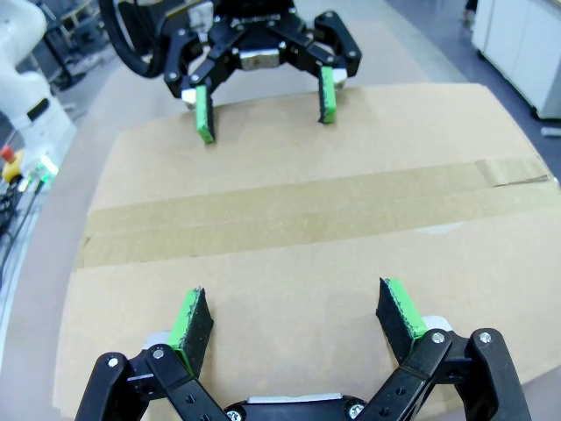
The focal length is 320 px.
Which one is more in the foreground, the surface at <179, 398> or the surface at <332, 313>?
1: the surface at <332, 313>
2: the surface at <179, 398>
Answer: 2: the surface at <179, 398>
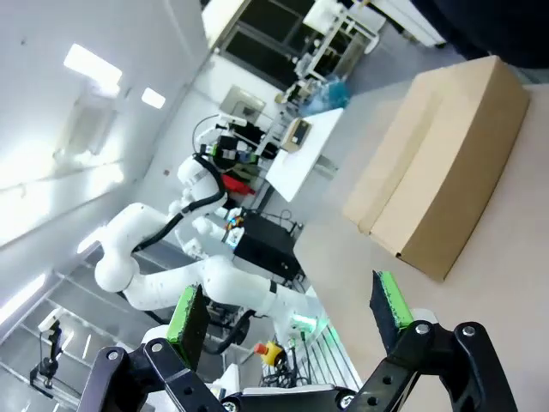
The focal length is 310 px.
Which one is more in the foreground, the surface at <296, 130> or the surface at <92, 190>?
1: the surface at <296, 130>
2: the surface at <92, 190>
Answer: 1: the surface at <296, 130>
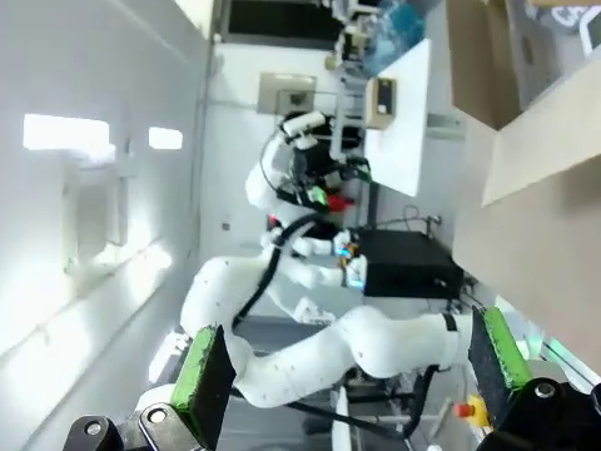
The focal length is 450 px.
Which one is more in the foreground, the surface at <482, 139> or the surface at <123, 132>?
1: the surface at <123, 132>
2: the surface at <482, 139>
Answer: 2: the surface at <482, 139>
